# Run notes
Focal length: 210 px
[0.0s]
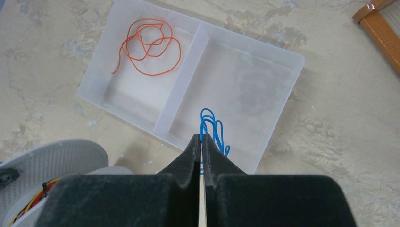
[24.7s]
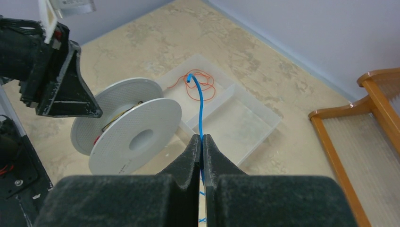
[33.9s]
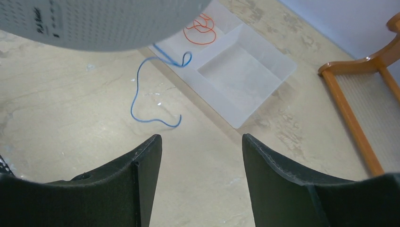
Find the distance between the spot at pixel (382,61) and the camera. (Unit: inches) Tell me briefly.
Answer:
Close to 18.4 inches.
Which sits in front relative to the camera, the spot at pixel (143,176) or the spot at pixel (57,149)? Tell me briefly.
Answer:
Pretty sure it's the spot at pixel (143,176).
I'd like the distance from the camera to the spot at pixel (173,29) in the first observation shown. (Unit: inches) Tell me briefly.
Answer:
Close to 13.5 inches.
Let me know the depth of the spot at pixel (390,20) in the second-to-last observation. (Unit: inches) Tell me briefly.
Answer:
It's 16.6 inches away.
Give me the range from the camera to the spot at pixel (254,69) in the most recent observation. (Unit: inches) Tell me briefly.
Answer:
It's about 17.7 inches away.
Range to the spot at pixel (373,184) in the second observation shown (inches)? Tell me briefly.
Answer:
The depth is 17.8 inches.
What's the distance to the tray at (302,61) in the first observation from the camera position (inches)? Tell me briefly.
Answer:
The depth is 9.8 inches.
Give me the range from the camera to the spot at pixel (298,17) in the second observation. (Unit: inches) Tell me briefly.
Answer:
Roughly 22.4 inches from the viewpoint.
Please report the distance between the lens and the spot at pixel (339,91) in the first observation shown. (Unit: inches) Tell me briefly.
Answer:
Approximately 11.3 inches.
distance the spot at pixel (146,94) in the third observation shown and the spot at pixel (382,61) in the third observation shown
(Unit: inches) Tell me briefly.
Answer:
21.0 inches
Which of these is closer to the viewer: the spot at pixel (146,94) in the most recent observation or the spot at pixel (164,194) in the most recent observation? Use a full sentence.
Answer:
Pretty sure it's the spot at pixel (164,194) in the most recent observation.
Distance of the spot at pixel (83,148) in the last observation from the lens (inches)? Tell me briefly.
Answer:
12.6 inches.
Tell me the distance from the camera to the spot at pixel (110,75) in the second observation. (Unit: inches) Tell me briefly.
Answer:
I'd estimate 23.6 inches.
